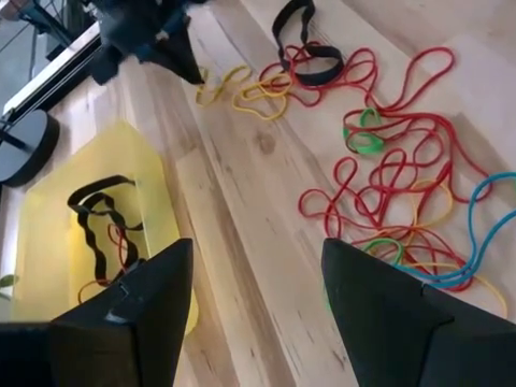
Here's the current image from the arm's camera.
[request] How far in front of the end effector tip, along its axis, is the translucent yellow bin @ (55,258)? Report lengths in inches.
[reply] About 11.2 in.
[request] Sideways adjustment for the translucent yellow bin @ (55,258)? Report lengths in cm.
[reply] 23.5 cm left.
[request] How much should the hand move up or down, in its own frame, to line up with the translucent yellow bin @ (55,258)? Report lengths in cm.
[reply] 16.6 cm down.
